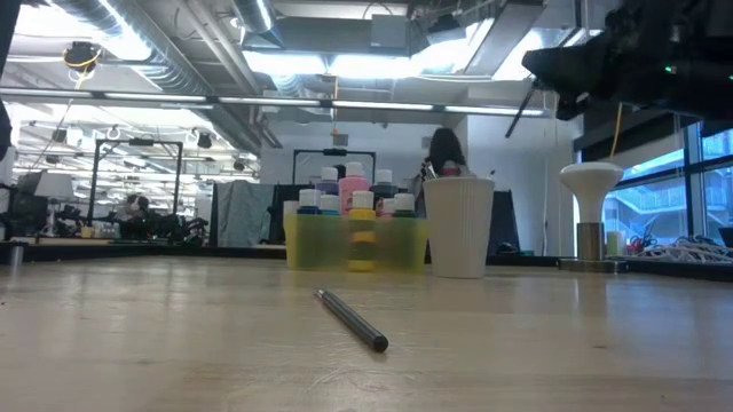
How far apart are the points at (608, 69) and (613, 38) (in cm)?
8.6
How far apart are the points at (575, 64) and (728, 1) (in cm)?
15.2
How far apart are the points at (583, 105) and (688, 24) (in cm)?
12.0
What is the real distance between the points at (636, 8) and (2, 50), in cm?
63.1
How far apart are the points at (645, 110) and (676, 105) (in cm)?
2.7
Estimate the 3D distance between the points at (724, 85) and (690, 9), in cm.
9.8
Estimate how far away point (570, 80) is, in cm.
39.3
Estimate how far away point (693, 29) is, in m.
0.387
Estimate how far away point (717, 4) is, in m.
0.375
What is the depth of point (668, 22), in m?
0.312
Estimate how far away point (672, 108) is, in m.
0.389
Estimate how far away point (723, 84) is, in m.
0.363
